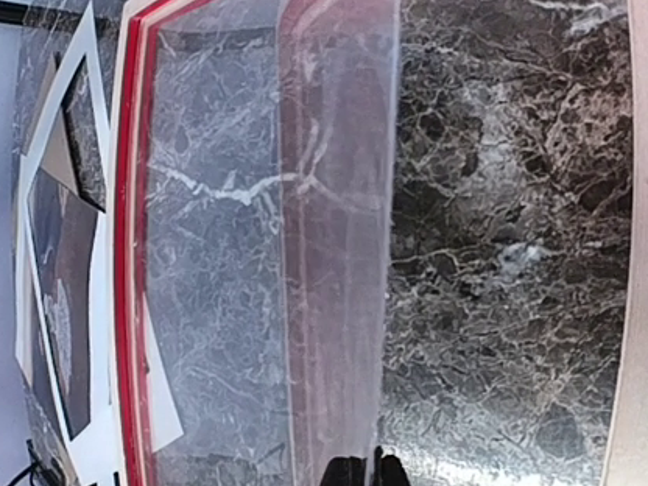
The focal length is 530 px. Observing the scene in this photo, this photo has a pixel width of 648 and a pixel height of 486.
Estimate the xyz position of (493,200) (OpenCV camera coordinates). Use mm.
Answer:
(51, -13, 157)

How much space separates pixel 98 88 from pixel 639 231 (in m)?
0.42

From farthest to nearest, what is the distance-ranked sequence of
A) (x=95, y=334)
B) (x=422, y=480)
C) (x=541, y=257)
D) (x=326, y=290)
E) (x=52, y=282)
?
(x=52, y=282)
(x=95, y=334)
(x=326, y=290)
(x=422, y=480)
(x=541, y=257)

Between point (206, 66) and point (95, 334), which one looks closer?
point (206, 66)

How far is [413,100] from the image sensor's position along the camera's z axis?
17.8 cm

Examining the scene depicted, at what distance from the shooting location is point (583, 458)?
0.14 metres

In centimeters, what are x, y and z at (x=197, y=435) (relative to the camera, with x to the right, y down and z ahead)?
(-7.6, 11.4, 29.8)

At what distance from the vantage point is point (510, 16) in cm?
14.8

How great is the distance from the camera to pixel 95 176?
16.39 inches

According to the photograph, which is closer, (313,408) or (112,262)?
(313,408)

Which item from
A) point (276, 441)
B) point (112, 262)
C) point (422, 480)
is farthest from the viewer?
point (112, 262)

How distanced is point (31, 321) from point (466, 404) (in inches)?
24.33

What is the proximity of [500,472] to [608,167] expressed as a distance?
10.1cm

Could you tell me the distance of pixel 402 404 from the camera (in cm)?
18.6

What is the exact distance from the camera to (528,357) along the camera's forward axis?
14.9 cm

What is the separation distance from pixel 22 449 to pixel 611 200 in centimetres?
93.9

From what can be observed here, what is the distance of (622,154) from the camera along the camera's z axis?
0.13 metres

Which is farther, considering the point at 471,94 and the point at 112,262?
the point at 112,262

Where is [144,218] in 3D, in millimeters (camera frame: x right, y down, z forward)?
(-118, -15, 337)

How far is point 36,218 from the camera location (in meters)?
0.58

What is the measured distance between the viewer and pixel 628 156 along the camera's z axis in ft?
0.41

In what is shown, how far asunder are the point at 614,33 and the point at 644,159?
0.04 metres

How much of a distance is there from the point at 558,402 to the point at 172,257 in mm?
233
